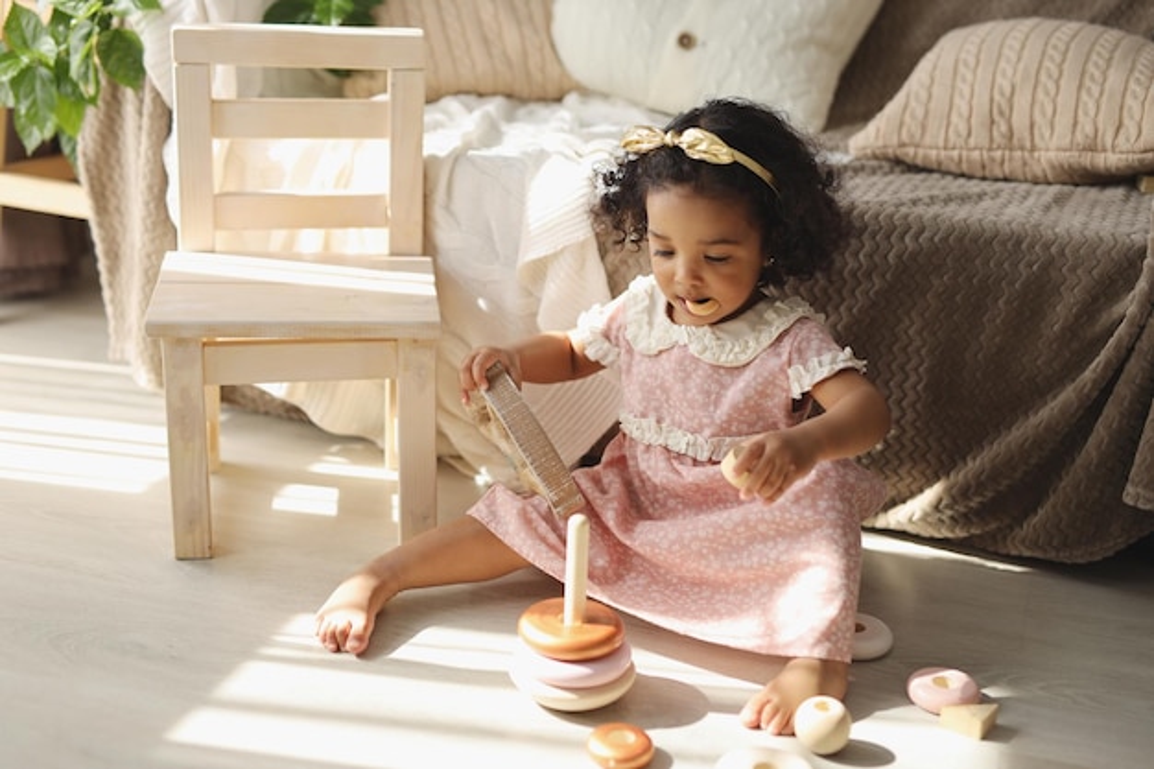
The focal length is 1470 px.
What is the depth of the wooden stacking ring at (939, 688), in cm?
137.8
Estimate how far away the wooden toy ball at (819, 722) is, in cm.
129.0
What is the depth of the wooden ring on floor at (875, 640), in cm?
148.0
